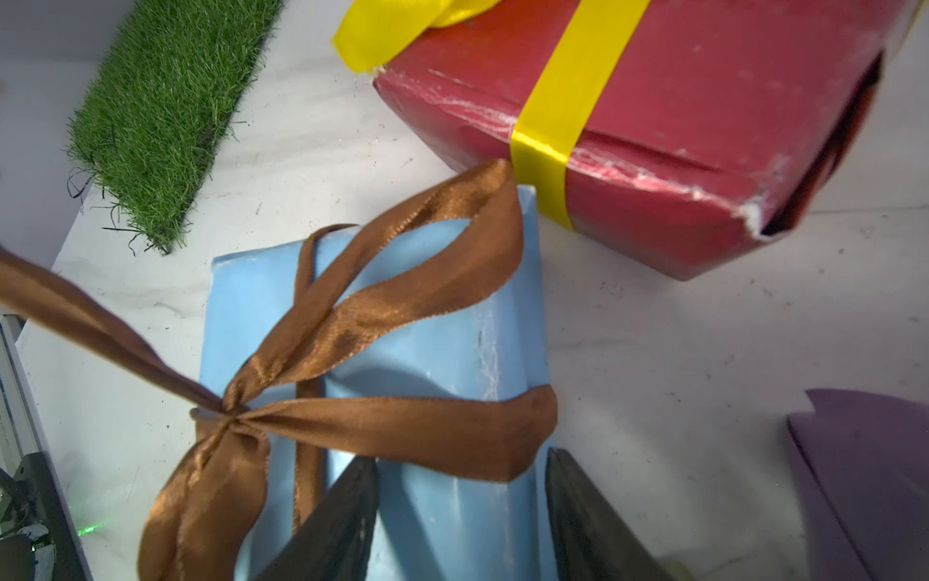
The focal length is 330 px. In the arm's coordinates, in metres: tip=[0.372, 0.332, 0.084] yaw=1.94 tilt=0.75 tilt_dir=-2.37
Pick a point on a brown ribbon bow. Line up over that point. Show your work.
Brown ribbon bow: pixel (466, 438)
Going straight down, the gripper lands at: (460, 469)
Error right in the picture ≈ 0.005 m
Error up in the picture ≈ 0.011 m
Picture right, in the arm's axes = (cos(yaw), sin(yaw)) = (cos(1.94), sin(1.94)) = (-0.361, 0.933)
Picture up, in the arm's axes = (-sin(yaw), cos(yaw)) = (-0.933, -0.361)
Move = error right × picture right + error up × picture up = 0.005 × (-0.361, 0.933) + 0.011 × (-0.933, -0.361) = (-0.012, 0.001) m
New position = tip + move = (0.372, 0.332) + (-0.012, 0.001) = (0.360, 0.333) m
Length of the move = √((-0.012)² + 0.001²) = 0.012 m
Already lined up (within 0.02 m)? 0.012 < 0.02, so yes
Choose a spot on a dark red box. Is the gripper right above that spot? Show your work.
Dark red box: pixel (730, 110)
Going straight down, the gripper lands at: (460, 469)
Error right in the picture ≈ 0.072 m
Error up in the picture ≈ 0.084 m
Picture right, in the arm's axes = (cos(yaw), sin(yaw)) = (cos(1.94), sin(1.94)) = (-0.361, 0.933)
Picture up, in the arm's axes = (-sin(yaw), cos(yaw)) = (-0.933, -0.361)
Move = error right × picture right + error up × picture up = 0.072 × (-0.361, 0.933) + 0.084 × (-0.933, -0.361) = (-0.104, 0.037) m
New position = tip + move = (0.372, 0.332) + (-0.104, 0.037) = (0.268, 0.369) m
Length of the move = √((-0.104)² + 0.037²) = 0.110 m
Lined up (within 0.02 m)? 0.110 ≥ 0.02, so no
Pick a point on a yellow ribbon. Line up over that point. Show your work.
Yellow ribbon: pixel (382, 25)
Going straight down, the gripper lands at: (460, 469)
Error right in the picture ≈ -0.020 m
Error up in the picture ≈ 0.131 m
Picture right, in the arm's axes = (cos(yaw), sin(yaw)) = (cos(1.94), sin(1.94)) = (-0.361, 0.933)
Picture up, in the arm's axes = (-sin(yaw), cos(yaw)) = (-0.933, -0.361)
Move = error right × picture right + error up × picture up = -0.020 × (-0.361, 0.933) + 0.131 × (-0.933, -0.361) = (-0.115, -0.066) m
New position = tip + move = (0.372, 0.332) + (-0.115, -0.066) = (0.257, 0.266) m
Length of the move = √((-0.115)² + (-0.066)²) = 0.133 m
Already lined up (within 0.02 m)? 0.133 ≥ 0.02, so no
